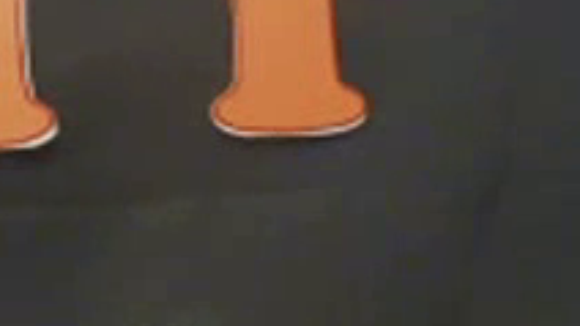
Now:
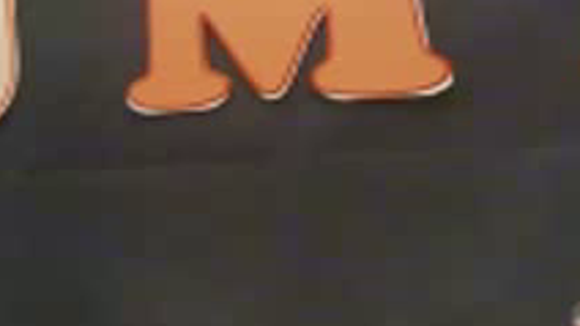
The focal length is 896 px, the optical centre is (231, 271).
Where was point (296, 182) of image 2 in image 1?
out of view
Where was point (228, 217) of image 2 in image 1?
out of view
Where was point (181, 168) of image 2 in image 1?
out of view
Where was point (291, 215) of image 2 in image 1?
out of view
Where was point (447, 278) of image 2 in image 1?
out of view
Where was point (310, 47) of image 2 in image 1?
out of view
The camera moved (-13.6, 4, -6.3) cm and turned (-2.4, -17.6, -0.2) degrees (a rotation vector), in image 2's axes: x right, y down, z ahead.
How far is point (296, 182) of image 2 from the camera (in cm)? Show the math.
Match in image 1: out of view, so can't triangulate
Estimated depth ≈ 91.4 cm
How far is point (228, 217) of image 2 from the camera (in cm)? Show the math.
Match in image 1: out of view, so can't triangulate
Estimated depth ≈ 93.1 cm
